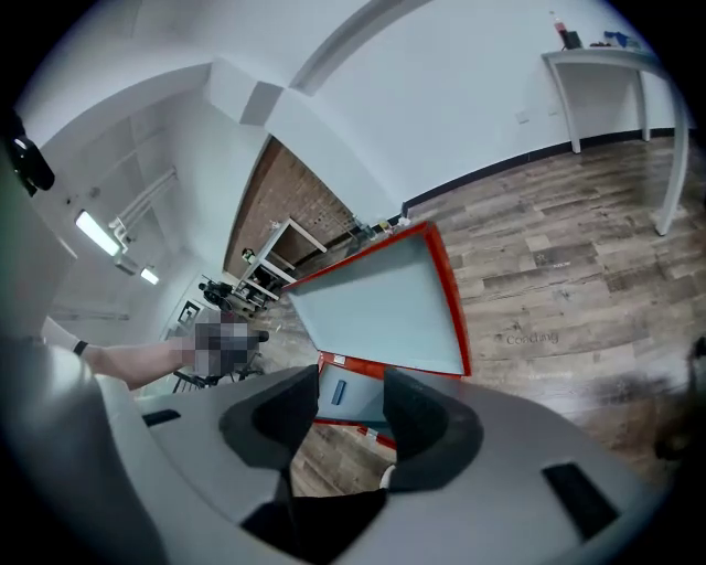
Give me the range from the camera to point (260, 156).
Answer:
That's 132.9 centimetres.
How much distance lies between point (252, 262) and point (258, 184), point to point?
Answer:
Around 121.3 centimetres, point to point.
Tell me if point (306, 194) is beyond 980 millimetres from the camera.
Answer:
Yes
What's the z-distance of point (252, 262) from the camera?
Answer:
Roughly 244.4 centimetres.
